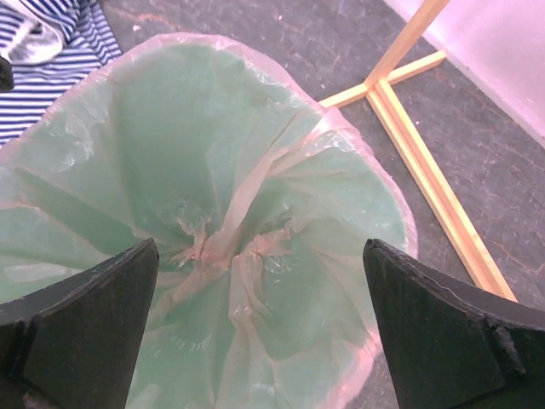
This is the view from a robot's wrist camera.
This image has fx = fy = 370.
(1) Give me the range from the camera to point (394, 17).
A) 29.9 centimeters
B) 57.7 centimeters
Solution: B)
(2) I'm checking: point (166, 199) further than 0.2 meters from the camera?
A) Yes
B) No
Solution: A)
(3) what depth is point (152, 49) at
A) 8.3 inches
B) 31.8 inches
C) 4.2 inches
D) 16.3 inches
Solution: A)
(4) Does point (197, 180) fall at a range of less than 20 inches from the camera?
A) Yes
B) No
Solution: A)
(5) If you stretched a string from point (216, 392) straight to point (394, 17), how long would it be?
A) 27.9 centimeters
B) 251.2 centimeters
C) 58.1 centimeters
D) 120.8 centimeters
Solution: C)
